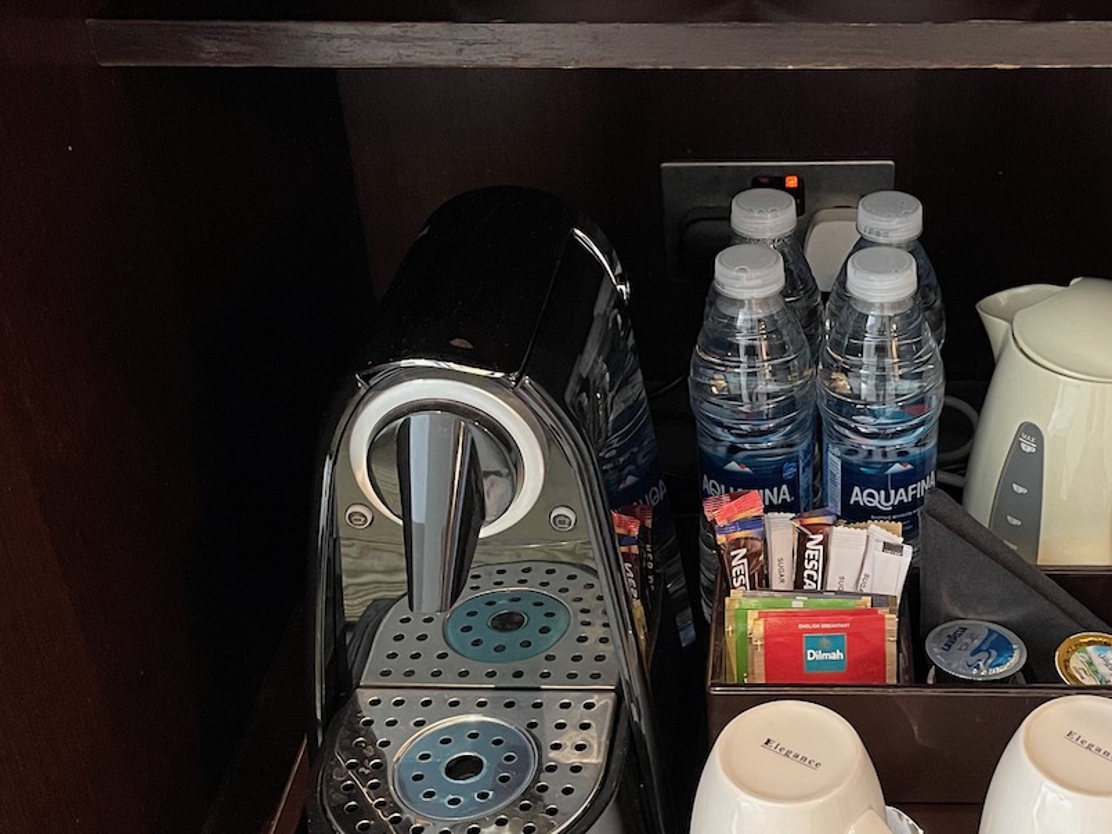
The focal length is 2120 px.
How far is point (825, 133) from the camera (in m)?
1.10
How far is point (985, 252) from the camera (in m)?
1.15
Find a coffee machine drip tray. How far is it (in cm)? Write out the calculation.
Location: (462, 773)
Endpoints: (324, 798), (607, 748)
Size in pixels = √((607 - 324)² + (798 - 748)²) = 287 px
Physical size ≈ 11.7 cm
Distance = focal length × physical size / size in pixels = 2120 × 11.7 / 287 = 86.4 cm
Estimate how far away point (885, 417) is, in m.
1.01
